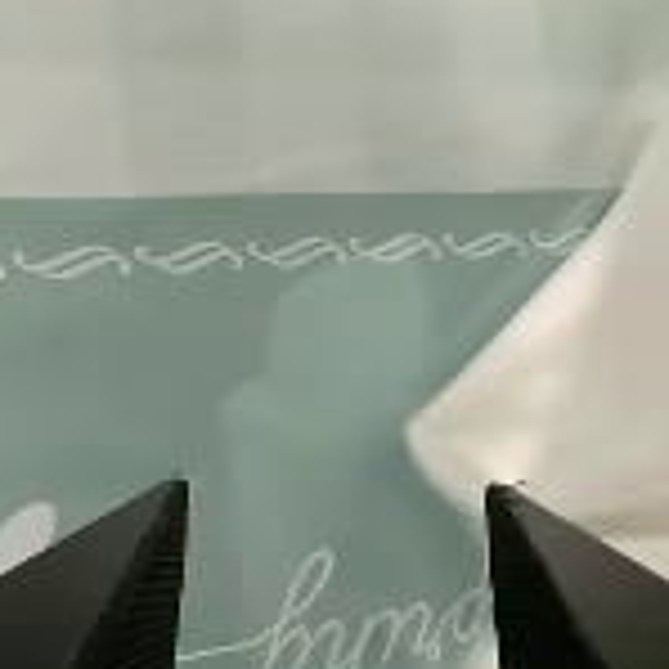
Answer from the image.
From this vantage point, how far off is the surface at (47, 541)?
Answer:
The camera is 28.7 centimetres from the surface at (47, 541).
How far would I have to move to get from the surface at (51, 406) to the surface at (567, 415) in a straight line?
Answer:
That's roughly 17.2 centimetres.
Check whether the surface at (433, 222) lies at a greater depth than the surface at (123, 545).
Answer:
yes
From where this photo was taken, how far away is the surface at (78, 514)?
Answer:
I'd estimate 29.2 centimetres.
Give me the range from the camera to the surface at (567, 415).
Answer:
Roughly 36.5 centimetres.
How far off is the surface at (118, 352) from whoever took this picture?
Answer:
30.5 centimetres or so.
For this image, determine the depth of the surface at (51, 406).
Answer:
Estimated at 29.4 centimetres.
